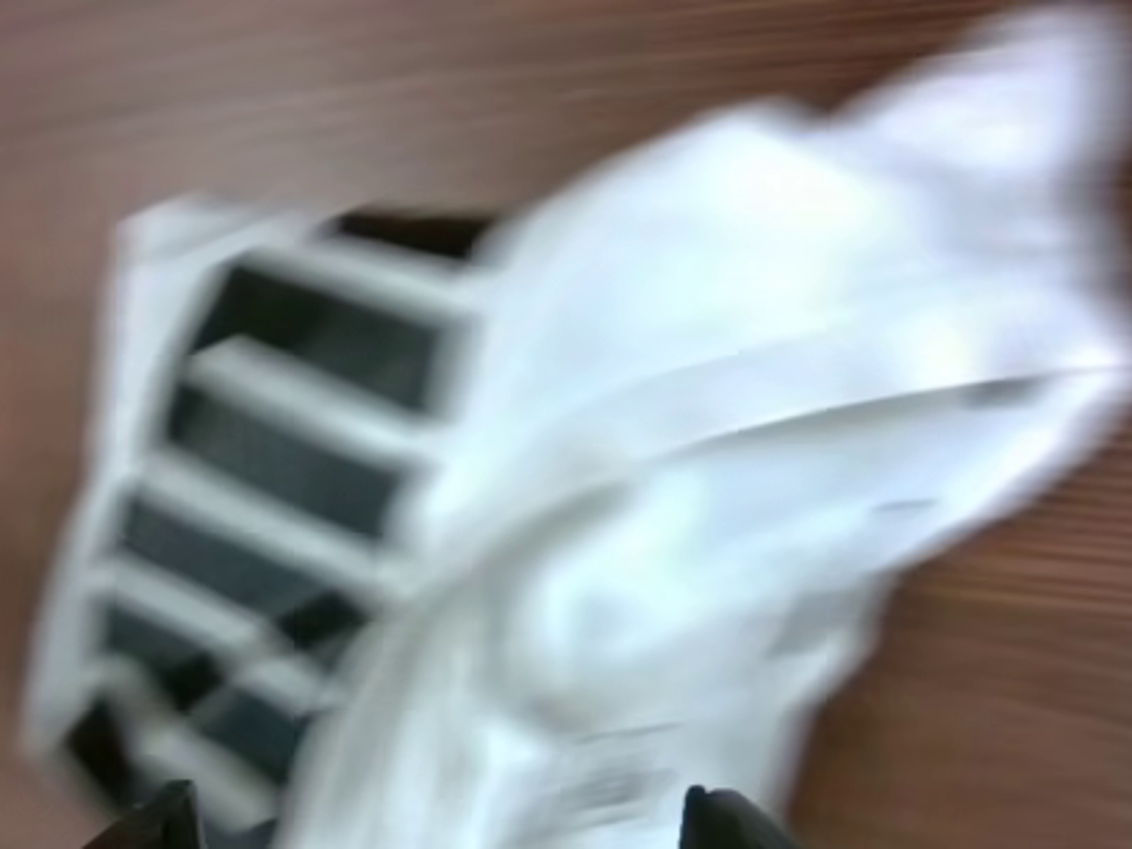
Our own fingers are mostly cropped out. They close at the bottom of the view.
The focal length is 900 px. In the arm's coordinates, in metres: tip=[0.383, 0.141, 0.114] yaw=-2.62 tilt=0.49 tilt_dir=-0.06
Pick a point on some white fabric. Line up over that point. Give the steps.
White fabric: at (814, 345)
Spot straight below the gripper: (665, 595)
Gap right in the image ≈ 0.025 m
Gap up in the image ≈ 0.050 m
Image right, in the arm's axes = (cos(yaw), sin(yaw)) = (cos(-2.62), sin(-2.62)) = (-0.867, -0.498)
Image up, in the arm's axes = (-sin(yaw), cos(yaw)) = (0.498, -0.867)
Move = gap right × image right + gap up × image up = 0.025 × (-0.867, -0.498) + 0.050 × (0.498, -0.867) = (0.003, -0.056) m
Goal = tip + move = (0.383, 0.141) + (0.003, -0.056) = (0.386, 0.085) m
Length of the move = √(0.003² + (-0.056)²) = 0.056 m
Lined up to begin with (within 0.02 m)? 0.056 ≥ 0.02, so no
